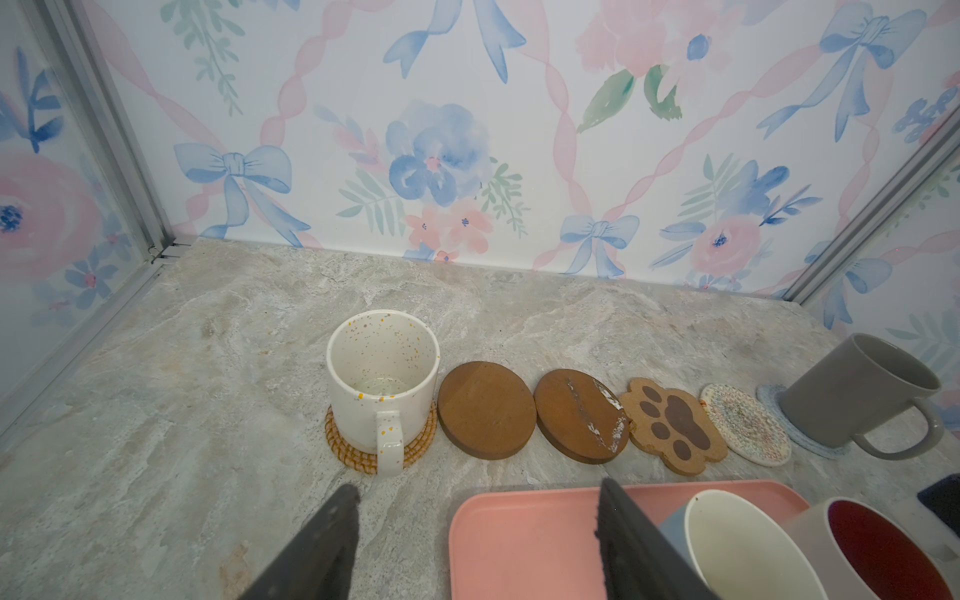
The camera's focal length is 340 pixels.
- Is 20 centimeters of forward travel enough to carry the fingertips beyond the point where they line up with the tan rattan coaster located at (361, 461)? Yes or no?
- Yes
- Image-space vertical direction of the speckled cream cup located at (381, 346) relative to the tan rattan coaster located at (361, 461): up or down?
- Up
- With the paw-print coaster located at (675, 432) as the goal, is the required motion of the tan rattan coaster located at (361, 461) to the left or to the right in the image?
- Right
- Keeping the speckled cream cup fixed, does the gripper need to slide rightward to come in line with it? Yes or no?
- No
